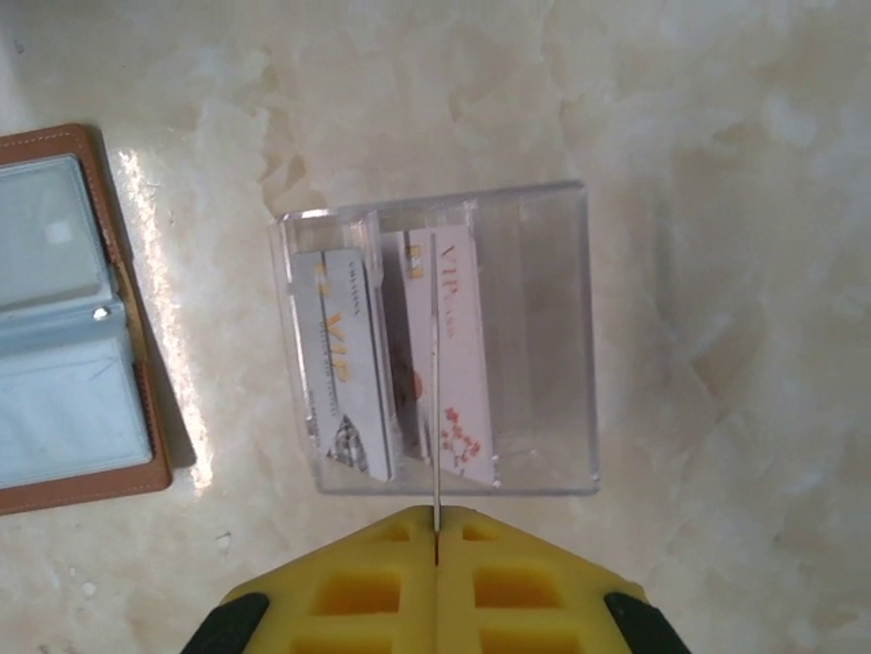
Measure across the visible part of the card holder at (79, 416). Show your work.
Real span ≈ 15.7 cm
Opposite edges: (28, 134), (86, 500)
Span in the image = √((86 − 28)² + (500 − 134)²) = 371 px
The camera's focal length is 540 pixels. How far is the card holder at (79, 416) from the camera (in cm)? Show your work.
Depth = focal length × real span / span in the image = 540 × 15.7 / 371 = 22.9 cm
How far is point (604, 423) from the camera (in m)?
0.24
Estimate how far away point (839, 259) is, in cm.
22.4
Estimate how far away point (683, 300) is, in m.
0.23
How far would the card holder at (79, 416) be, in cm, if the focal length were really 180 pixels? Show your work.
Depth = focal length × real span / span in the image = 180 × 15.7 / 371 = 7.6 cm
